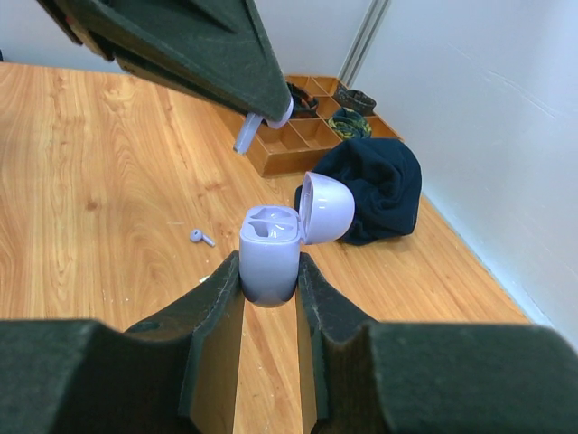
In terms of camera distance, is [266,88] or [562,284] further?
[562,284]

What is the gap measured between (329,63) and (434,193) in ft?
1.379

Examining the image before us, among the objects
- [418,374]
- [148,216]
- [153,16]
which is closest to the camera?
[418,374]

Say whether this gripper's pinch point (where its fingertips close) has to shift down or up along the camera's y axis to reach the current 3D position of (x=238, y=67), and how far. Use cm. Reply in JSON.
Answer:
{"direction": "up", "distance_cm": 7.5}

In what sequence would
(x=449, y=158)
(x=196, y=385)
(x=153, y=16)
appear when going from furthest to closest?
(x=449, y=158)
(x=153, y=16)
(x=196, y=385)

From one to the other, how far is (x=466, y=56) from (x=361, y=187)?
353 millimetres

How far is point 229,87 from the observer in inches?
5.13

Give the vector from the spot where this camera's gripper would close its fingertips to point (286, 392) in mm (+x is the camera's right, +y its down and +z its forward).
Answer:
(7, 163, 210)

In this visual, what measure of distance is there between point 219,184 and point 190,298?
461mm

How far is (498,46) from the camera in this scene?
59.2cm

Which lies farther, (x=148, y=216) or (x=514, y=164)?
(x=514, y=164)

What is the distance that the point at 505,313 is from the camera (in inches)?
21.61

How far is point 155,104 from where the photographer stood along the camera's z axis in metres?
0.639

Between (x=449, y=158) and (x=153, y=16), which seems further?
(x=449, y=158)

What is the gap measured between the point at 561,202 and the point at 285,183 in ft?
1.403

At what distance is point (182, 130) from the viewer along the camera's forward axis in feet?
1.994

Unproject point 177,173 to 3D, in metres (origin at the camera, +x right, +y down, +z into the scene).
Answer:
(-0.165, -0.063, 0.532)

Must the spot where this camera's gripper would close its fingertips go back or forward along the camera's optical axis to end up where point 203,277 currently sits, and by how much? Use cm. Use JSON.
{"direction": "forward", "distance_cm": 27.1}

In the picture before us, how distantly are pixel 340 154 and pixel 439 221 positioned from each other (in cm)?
25.7

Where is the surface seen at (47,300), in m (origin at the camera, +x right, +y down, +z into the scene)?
(-0.238, 0.086, 0.347)

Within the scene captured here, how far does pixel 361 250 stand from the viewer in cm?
54.2

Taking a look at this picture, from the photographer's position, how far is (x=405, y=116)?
77.2cm

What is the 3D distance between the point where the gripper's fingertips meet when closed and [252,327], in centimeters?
27.2

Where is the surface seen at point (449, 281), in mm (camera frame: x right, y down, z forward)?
(260, 107, 559)

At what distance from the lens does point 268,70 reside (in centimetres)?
13.6

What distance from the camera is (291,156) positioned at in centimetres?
59.0

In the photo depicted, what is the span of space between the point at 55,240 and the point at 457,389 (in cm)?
45.6
